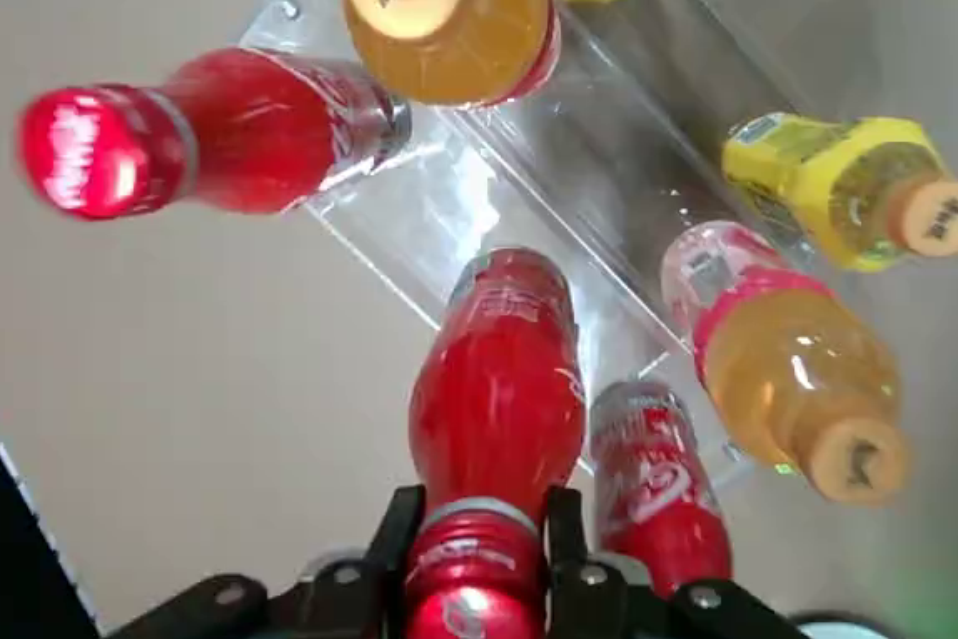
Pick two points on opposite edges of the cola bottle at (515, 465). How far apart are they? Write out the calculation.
Actual size ≈ 4.1 cm
Edge pixels: (414, 463), (573, 467)
Apparent size = √((573 − 414)² + (467 − 463)²) = 159 px
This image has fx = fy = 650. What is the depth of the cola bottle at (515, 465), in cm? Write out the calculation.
Distance from the camera = focal length × actual size ÷ apparent size = 650 × 4.1 ÷ 159 = 16.8 cm
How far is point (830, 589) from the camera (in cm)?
55.2
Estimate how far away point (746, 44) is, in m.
0.422
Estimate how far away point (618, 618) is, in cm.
9.6
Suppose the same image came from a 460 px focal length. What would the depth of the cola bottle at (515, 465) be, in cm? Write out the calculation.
Distance from the camera = focal length × actual size ÷ apparent size = 460 × 4.1 ÷ 159 = 11.9 cm
